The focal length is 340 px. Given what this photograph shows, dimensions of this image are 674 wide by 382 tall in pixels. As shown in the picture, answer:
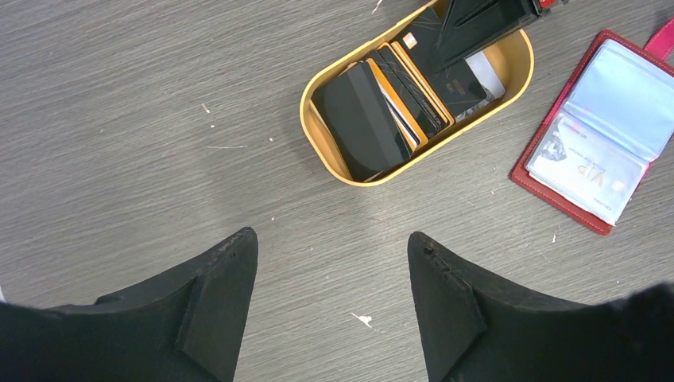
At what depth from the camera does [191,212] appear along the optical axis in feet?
1.054

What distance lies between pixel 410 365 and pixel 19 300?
0.380 metres

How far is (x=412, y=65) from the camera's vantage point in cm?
28.5

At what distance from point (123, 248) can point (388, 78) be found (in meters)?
0.289

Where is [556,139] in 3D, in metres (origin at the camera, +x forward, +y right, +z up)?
(0.303, 0.196, 0.048)

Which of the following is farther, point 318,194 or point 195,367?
point 318,194

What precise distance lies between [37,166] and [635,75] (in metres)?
0.552

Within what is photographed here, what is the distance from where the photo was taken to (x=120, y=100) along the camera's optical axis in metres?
0.319

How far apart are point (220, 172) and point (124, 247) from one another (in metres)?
0.117

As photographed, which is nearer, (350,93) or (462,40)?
(462,40)

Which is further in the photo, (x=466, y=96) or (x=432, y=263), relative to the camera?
(x=466, y=96)

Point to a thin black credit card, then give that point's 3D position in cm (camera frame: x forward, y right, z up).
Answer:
(459, 83), at (28.8, 10.4, 9.2)

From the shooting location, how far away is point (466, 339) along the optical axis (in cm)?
8.0

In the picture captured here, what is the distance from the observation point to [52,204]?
0.323 meters

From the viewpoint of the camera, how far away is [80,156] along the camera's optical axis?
1.054 feet

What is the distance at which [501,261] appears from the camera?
0.317 metres

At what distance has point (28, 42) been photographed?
0.319 metres

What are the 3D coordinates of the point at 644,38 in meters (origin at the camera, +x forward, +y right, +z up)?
(0.308, 0.279, 0.139)
